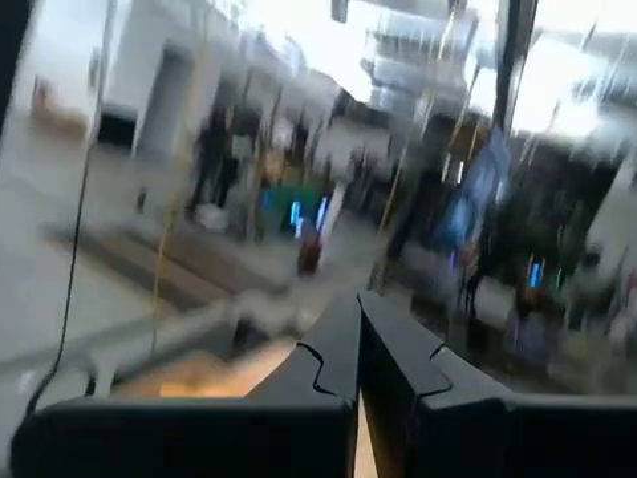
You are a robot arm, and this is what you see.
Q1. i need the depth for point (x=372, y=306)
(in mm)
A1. About 95 millimetres.

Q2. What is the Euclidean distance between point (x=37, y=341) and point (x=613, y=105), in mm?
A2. About 4540 millimetres.

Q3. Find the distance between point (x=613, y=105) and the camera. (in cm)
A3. About 373.7 centimetres.

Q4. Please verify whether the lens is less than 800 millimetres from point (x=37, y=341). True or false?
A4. False.

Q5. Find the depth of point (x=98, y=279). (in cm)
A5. About 260.6 centimetres.

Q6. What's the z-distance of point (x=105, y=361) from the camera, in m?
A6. About 1.921 metres.

